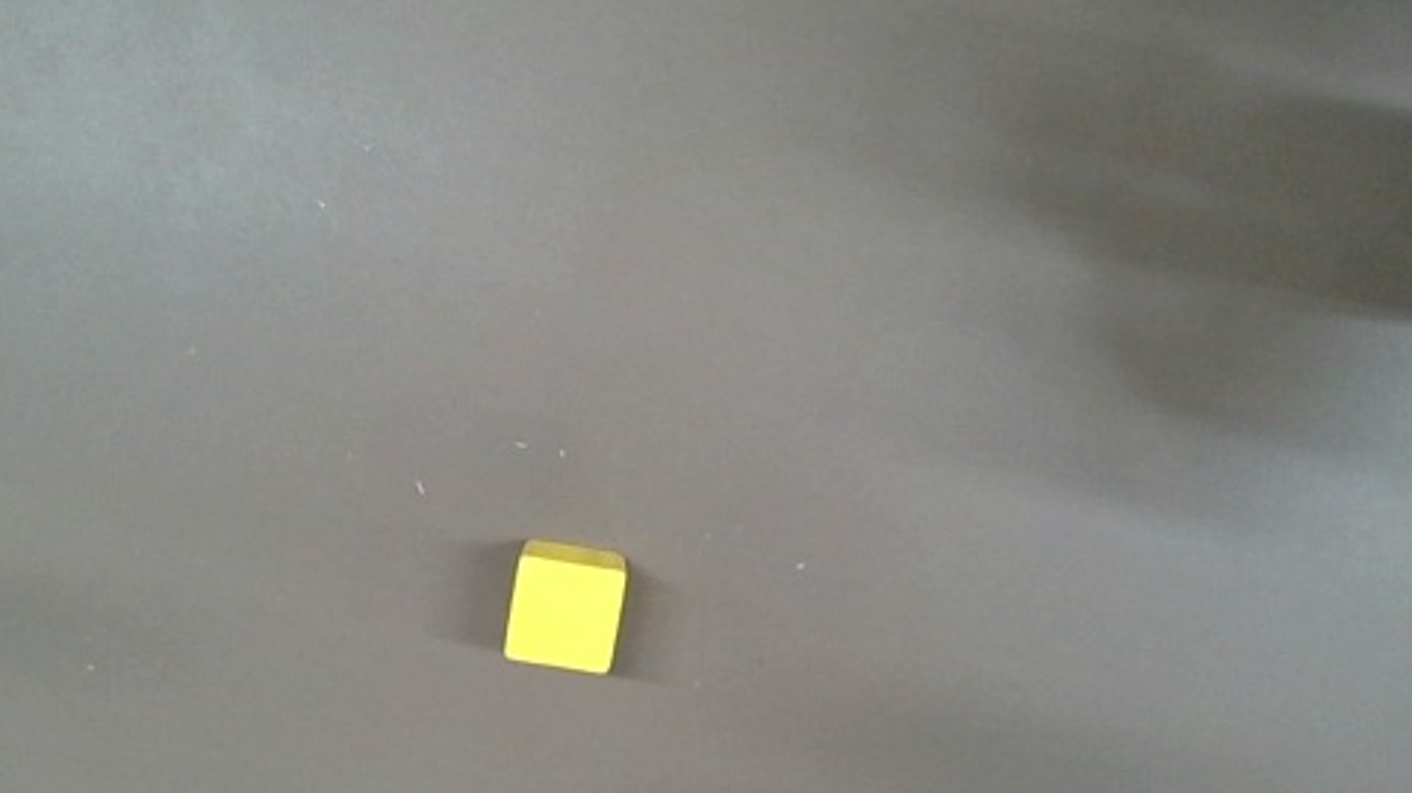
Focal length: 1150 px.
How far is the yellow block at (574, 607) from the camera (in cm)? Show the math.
Real size: about 4.8 cm
Edges: (515, 598), (619, 615)
Size in the image = sqrt((619 - 515)^2 + (615 - 598)^2) = 105 px
Distance = focal length * real size / size in the image = 1150 * 4.8 / 105 = 52.6 cm
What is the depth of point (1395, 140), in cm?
53.9
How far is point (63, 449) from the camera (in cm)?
56.3
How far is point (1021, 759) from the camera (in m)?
0.582
